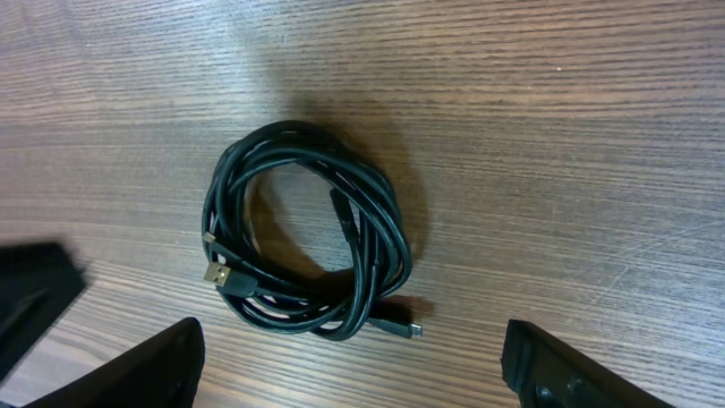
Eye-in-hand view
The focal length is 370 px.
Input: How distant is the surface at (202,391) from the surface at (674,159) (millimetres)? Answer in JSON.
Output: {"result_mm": 396}
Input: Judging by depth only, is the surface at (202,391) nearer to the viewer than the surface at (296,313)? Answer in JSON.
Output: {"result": false}
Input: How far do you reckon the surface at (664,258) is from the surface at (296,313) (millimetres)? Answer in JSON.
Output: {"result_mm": 195}
